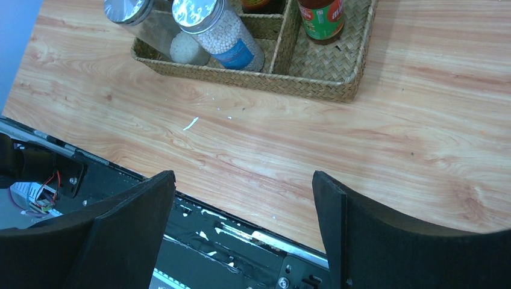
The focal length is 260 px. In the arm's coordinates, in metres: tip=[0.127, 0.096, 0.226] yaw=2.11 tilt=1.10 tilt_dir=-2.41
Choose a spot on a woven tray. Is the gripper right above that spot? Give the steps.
Woven tray: at (311, 70)
Going straight down, the gripper lands at: (305, 188)
Error right in the picture ≈ 0.015 m
Error up in the picture ≈ 0.165 m
Picture right, in the arm's axes = (cos(yaw), sin(yaw)) = (cos(2.11), sin(2.11)) = (-0.513, 0.858)
Picture up, in the arm's axes = (-sin(yaw), cos(yaw)) = (-0.858, -0.513)
Move = error right · picture right + error up · picture up = 0.015 · (-0.513, 0.858) + 0.165 · (-0.858, -0.513) = (-0.149, -0.072) m
Target = tip + move = (0.127, 0.096) + (-0.149, -0.072) = (-0.022, 0.024) m
Distance to move = √((-0.149)² + (-0.072)²) = 0.165 m
Lined up (within 0.02 m)? 0.165 ≥ 0.02, so no
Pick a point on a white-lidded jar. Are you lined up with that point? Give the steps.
White-lidded jar: at (206, 18)
Going straight down, the gripper lands at: (305, 188)
Error right in the picture ≈ -0.069 m
Error up in the picture ≈ 0.167 m
Picture right, in the arm's axes = (cos(yaw), sin(yaw)) = (cos(2.11), sin(2.11)) = (-0.513, 0.858)
Picture up, in the arm's axes = (-sin(yaw), cos(yaw)) = (-0.858, -0.513)
Move = error right · picture right + error up · picture up = -0.069 · (-0.513, 0.858) + 0.167 · (-0.858, -0.513) = (-0.108, -0.145) m
Target = tip + move = (0.127, 0.096) + (-0.108, -0.145) = (0.019, -0.049) m
Distance to move = √((-0.108)² + (-0.145)²) = 0.181 m
Lined up (within 0.02 m)? 0.181 ≥ 0.02, so no
